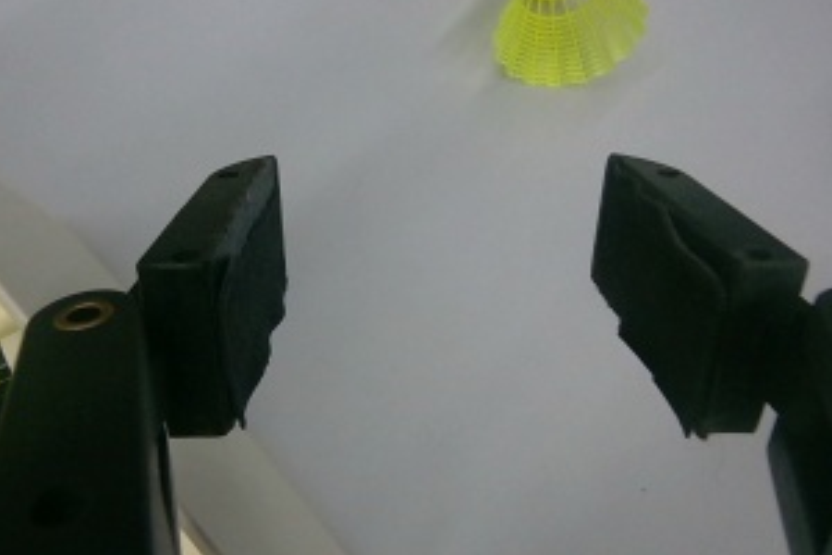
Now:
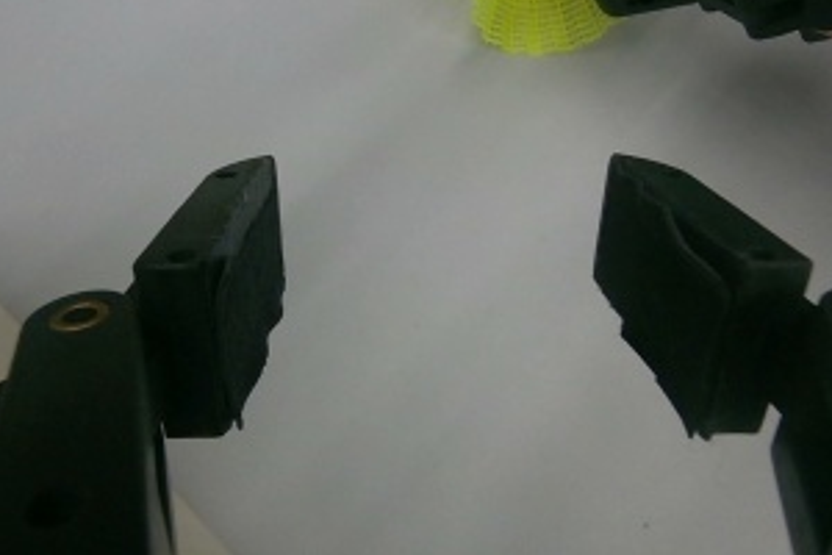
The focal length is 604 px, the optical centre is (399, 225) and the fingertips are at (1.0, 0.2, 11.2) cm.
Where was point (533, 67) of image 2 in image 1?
[550, 98]
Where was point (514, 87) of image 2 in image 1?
[531, 114]
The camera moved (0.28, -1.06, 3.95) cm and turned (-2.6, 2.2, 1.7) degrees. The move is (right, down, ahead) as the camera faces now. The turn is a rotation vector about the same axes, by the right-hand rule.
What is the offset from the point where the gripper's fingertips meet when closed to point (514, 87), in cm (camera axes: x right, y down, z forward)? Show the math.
In image 1: (531, 114)
Lens distortion: small, but the point shifts too little to triangulate reliably
Estimated depth: about 24.6 cm
Right of the camera = (x - centre x) * depth / focal length = (514 - 399) * 24.6 / 604 = 4.7 cm
Down from the camera = (y - centre y) * depth / focal length = (87 - 225) * 24.6 / 604 = -5.6 cm
Offset = (right, down, depth) - fingertips = (4.7, -5.6, 24.6) - (1.0, 0.2, 11.2) = (3.7, -5.8, 13.4) cm
Between the fingers? no
